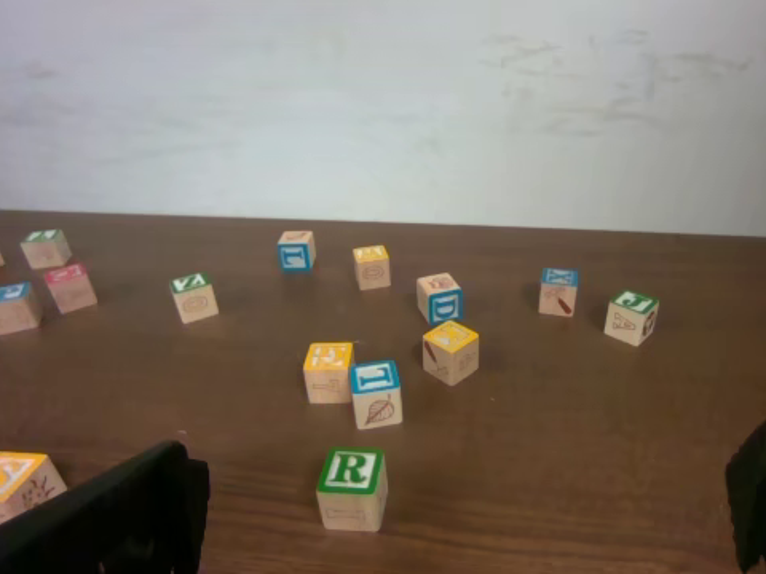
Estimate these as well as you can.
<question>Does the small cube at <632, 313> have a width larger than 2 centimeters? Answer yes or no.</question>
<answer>Yes</answer>
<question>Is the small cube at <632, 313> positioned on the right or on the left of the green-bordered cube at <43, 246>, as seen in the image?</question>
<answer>right</answer>
